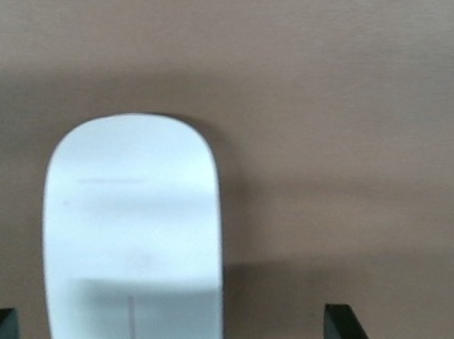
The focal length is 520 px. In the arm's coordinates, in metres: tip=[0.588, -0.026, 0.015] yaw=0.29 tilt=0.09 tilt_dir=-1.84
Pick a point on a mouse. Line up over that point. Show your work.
Mouse: at (132, 245)
Going straight down, the gripper lands at: (176, 305)
Gap right in the picture ≈ -0.014 m
Gap up in the picture ≈ 0.021 m
Picture right, in the arm's axes = (cos(yaw), sin(yaw)) = (cos(0.29), sin(0.29)) = (0.958, 0.286)
Picture up, in the arm's axes = (-sin(yaw), cos(yaw)) = (-0.286, 0.958)
Move = gap right × picture right + gap up × picture up = -0.014 × (0.958, 0.286) + 0.021 × (-0.286, 0.958) = (-0.019, 0.016) m
Goal = tip + move = (0.588, -0.026) + (-0.019, 0.016) = (0.569, -0.010) m
Length of the move = √((-0.019)² + 0.016²) = 0.025 m
Lined up already (within 0.02 m)? 0.025 ≥ 0.02, so no
